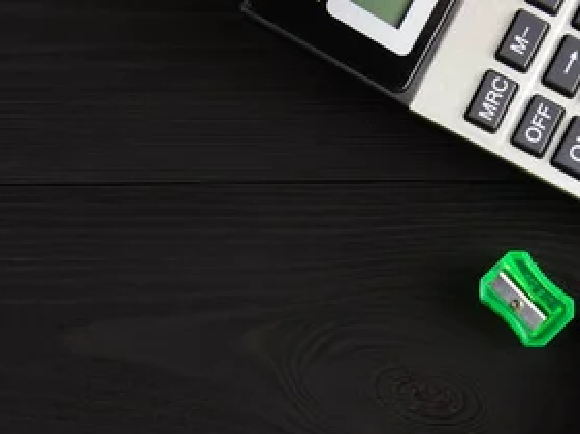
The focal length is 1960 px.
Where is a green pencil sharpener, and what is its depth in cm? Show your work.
Position in the image: (527, 298)
Endpoints: (494, 267), (558, 331)
Span in pixels = sqrt((558 - 494)**2 + (331 - 267)**2) = 91 px
Actual span ~ 2.9 cm
Distance from the camera = focal length * actual span / span in pixels = 1960 * 2.9 / 91 = 62.5 cm
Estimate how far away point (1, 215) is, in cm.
65.8
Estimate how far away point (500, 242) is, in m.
0.649
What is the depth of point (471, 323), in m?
0.651
